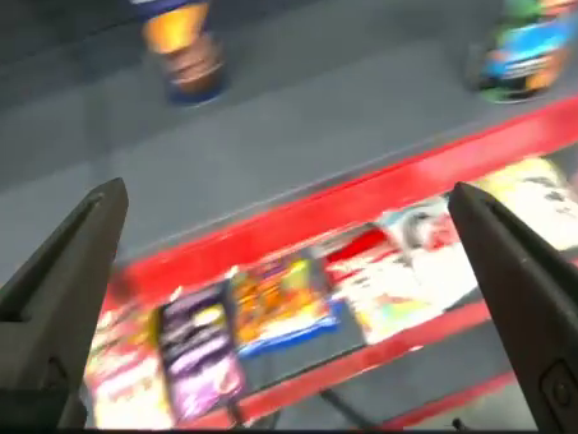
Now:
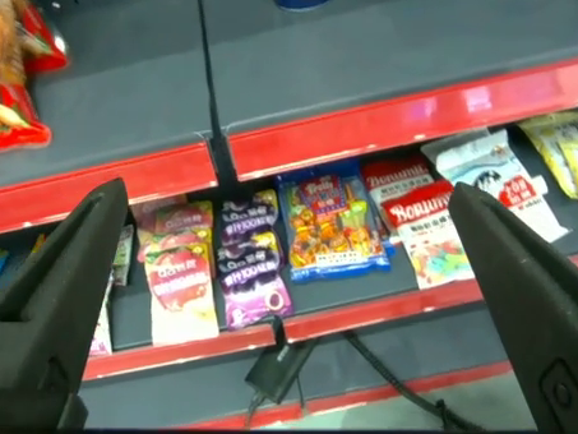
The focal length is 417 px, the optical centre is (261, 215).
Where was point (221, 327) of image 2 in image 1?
[174, 421]
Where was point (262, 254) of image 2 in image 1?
[205, 333]
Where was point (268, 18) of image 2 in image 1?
[164, 117]
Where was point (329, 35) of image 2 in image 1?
[225, 132]
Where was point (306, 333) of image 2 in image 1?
[264, 411]
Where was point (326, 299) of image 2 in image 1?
[278, 371]
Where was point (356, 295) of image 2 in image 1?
[308, 362]
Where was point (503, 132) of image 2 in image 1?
hidden
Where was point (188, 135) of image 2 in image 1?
hidden
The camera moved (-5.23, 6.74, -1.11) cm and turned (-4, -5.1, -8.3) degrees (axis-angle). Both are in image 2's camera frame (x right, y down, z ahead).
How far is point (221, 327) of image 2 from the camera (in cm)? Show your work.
Same point in image 1: (174, 421)
Lens distortion: small
Corrected for the turn = (174, 421) rotated by (4, 5.1, 8.3) degrees = (189, 372)
Disparity in y = 372 − 327 = 45 px
Pixels from centre = 372 − 215 = 157 px
Depth = (focal length × move down − pixels from centre × move ahead) ÷ disparity = (417 × 6.74 − 157 × (-1.11)) ÷ 45 = (2810.58 − (-174.27)) ÷ 45 = 2984.85 ÷ 45 = 66.3 cm
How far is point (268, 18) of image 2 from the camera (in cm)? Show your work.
Same point in image 1: (164, 117)
Lens distortion: small
Corrected for the turn = (164, 117) rotated by (4, 5.1, 8.3) degrees = (218, 77)
Disparity in y = 77 − 18 = 59 px
Pixels from centre = 77 − 215 = -138 px
Depth = (focal length × move down − pixels from centre × move ahead) ÷ disparity = (417 × 6.74 − (-138) × (-1.11)) ÷ 59 = (2810.58 − 153.18) ÷ 59 = 2657.4 ÷ 59 = 45.0 cm
